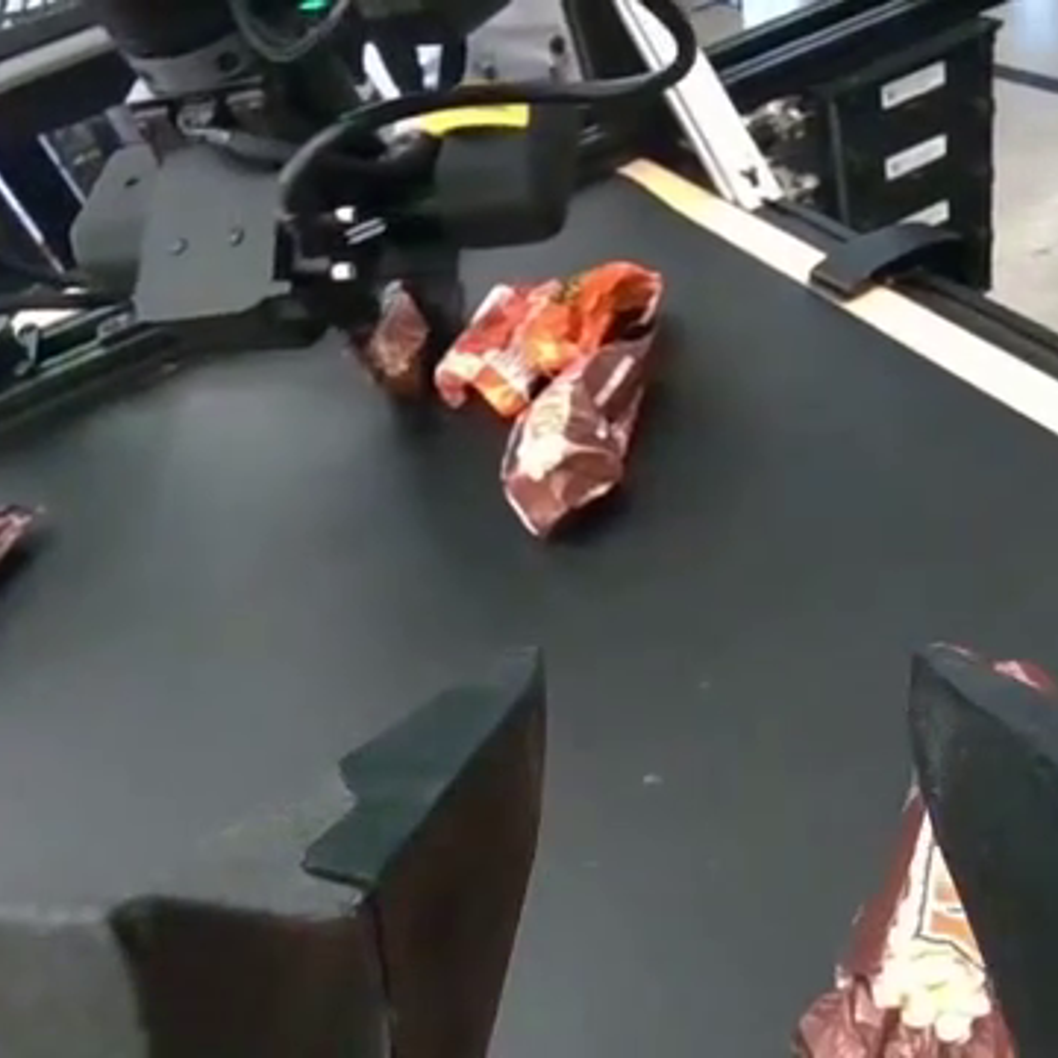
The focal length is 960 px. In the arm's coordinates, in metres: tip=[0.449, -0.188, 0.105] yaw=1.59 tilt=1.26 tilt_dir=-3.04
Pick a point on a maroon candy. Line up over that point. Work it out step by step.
Maroon candy: pixel (906, 959)
Where the gripper would land: below the picture
Gap right in the picture ≈ 0.015 m
Gap up in the picture ≈ 0.015 m
Picture right, in the arm's axes = (cos(yaw), sin(yaw)) = (cos(1.59), sin(1.59)) = (-0.019, 1.000)
Picture up, in the arm's axes = (-sin(yaw), cos(yaw)) = (-1.000, -0.019)
Move = gap right * picture right + gap up * picture up = 0.015 * (-0.019, 1.000) + 0.015 * (-1.000, -0.019) = (-0.015, 0.015) m
Target = tip + move = (0.449, -0.188) + (-0.015, 0.015) = (0.434, -0.173) m
Distance to move = sqrt((-0.015)^2 + 0.015^2) = 0.021 m
Lined up to begin with (within 0.02 m)? 0.021 >= 0.02, so no
